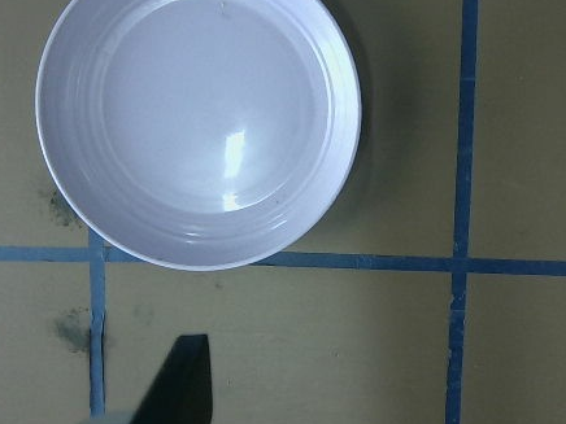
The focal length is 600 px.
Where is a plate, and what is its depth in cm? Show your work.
Position in the image: (199, 106)
Edge pixels: (34, 106), (361, 106)
Span in the image = 361 − 34 = 327 px
Physical span ≈ 20.2 cm
Distance = focal length × physical span / span in the image = 600 × 20.2 / 327 = 37.1 cm
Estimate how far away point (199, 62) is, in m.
0.387
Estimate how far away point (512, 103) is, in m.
0.385
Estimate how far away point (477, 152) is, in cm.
38.8
